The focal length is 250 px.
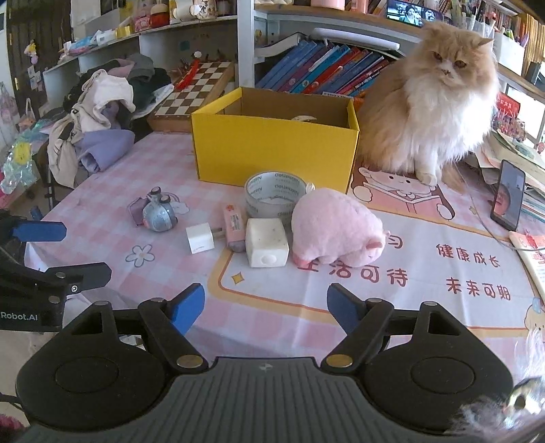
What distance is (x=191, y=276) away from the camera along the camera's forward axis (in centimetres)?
26.9

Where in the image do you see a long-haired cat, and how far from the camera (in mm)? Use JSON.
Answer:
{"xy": [433, 102], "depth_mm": 303}

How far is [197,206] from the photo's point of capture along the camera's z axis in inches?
14.21

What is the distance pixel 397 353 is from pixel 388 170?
0.467 meters

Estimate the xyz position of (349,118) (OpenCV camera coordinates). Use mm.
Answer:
(143, -182, 380)

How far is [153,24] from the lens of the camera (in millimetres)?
580

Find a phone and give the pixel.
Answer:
[508, 196]

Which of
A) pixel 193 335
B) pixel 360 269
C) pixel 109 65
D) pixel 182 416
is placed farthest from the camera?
pixel 109 65

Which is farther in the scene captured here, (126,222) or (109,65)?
(109,65)

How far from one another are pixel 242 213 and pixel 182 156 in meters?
0.227

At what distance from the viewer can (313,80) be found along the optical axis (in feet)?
2.078

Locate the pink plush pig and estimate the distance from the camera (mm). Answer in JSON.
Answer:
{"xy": [336, 227], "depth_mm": 245}

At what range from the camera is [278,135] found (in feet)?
1.056

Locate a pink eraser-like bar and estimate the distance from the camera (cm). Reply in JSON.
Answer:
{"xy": [234, 223], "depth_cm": 30.9}

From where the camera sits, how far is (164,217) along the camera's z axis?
0.301 metres

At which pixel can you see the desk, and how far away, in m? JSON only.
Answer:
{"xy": [426, 273], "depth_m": 0.270}

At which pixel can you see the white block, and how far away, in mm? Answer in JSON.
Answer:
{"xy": [266, 242], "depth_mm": 270}

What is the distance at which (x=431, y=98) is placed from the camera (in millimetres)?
302

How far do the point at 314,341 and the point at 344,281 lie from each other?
0.265ft

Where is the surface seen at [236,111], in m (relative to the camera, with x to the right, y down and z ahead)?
(-0.057, -0.239, 0.489)

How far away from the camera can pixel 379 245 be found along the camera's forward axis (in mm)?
241

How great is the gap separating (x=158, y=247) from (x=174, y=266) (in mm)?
41

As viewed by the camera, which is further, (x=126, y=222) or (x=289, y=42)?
(x=289, y=42)
